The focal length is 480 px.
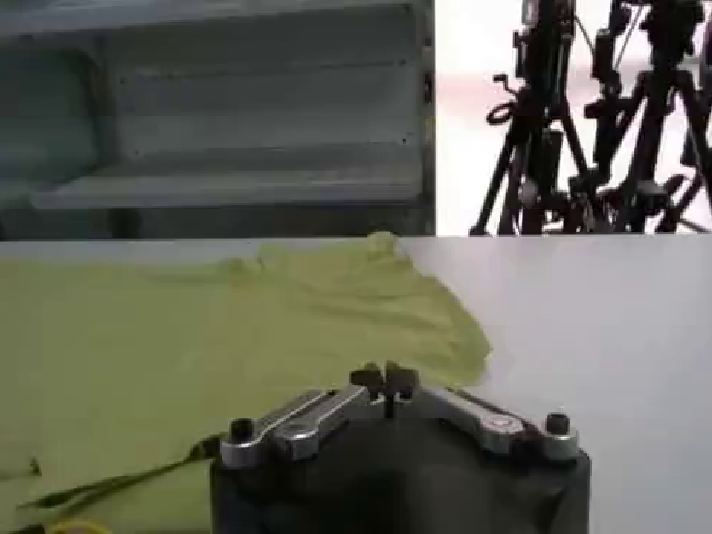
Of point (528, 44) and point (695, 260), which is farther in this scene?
point (528, 44)

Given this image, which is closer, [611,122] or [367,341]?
[367,341]

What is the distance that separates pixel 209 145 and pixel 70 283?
99.3cm

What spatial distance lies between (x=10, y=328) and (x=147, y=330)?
124mm

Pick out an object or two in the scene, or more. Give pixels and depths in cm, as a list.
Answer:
- T-shirt (166,350): 36.2 cm

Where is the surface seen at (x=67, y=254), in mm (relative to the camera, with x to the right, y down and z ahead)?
(-338, -14, 570)

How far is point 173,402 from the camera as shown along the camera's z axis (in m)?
0.306

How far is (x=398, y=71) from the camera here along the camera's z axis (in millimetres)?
1245

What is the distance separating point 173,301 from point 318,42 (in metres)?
1.015

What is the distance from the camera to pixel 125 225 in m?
1.474

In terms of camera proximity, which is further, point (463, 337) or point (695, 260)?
point (695, 260)

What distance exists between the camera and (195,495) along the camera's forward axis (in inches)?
9.33

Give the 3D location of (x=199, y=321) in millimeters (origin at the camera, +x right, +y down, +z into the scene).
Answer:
(-128, 45, 398)

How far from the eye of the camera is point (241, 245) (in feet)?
1.802

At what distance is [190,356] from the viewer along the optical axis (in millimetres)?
351

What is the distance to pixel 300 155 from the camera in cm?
125.3

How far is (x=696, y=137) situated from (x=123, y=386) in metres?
1.224

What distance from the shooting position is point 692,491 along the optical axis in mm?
215
